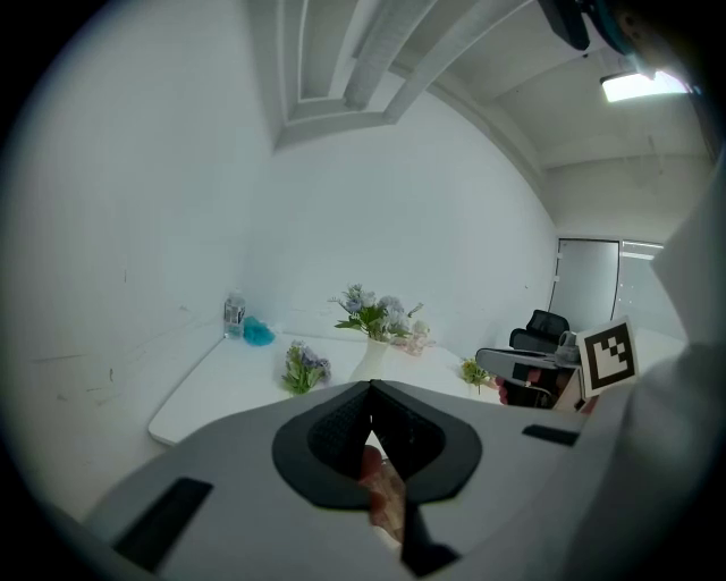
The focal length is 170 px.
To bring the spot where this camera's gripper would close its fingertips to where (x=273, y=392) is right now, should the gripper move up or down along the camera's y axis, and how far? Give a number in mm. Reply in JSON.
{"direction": "down", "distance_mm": 207}

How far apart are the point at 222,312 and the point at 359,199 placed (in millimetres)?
754

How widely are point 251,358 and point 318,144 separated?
3.117 feet

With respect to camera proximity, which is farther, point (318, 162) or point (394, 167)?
point (394, 167)

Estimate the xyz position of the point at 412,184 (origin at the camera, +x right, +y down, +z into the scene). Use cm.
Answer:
(24.7, -59.6, 82.7)

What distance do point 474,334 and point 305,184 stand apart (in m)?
1.466

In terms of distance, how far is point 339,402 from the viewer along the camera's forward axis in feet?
0.253

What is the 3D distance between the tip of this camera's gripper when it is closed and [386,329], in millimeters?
273

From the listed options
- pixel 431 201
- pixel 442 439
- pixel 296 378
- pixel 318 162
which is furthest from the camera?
pixel 431 201

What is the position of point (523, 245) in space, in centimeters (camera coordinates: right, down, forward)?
(149.6, -45.8, 127.1)

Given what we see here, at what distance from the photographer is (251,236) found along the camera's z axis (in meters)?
0.637

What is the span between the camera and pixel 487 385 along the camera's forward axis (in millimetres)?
622

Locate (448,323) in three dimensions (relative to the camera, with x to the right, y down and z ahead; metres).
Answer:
(0.542, 0.203, 1.067)

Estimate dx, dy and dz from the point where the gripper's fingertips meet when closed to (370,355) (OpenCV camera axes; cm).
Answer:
(0.0, 9.9, 29.3)

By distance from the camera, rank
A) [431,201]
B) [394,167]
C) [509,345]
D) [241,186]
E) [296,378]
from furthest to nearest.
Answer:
[509,345] > [431,201] > [394,167] > [241,186] > [296,378]

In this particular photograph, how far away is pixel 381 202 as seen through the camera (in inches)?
31.23

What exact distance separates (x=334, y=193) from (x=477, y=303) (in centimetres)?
117.6

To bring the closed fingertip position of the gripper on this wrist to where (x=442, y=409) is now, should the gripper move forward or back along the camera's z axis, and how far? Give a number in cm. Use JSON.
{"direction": "back", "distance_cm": 4.3}

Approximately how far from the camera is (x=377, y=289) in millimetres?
862

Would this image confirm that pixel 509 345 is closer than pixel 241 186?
No

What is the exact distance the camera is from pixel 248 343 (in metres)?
0.562

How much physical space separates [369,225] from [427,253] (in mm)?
367

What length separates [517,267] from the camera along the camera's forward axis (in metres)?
1.274

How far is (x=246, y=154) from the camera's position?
15.80 inches

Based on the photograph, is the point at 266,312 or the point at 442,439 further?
the point at 266,312

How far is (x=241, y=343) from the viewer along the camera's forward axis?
1.791 ft

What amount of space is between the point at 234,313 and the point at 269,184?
1.854 feet
